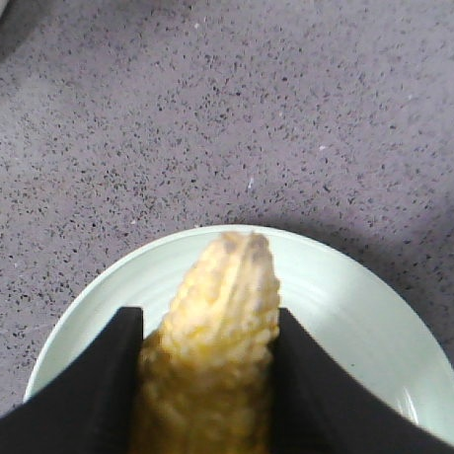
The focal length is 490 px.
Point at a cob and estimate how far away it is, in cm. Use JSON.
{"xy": [201, 410], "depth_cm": 8.8}
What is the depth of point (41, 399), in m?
0.074
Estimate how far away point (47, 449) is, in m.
0.062
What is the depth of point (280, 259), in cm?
23.1
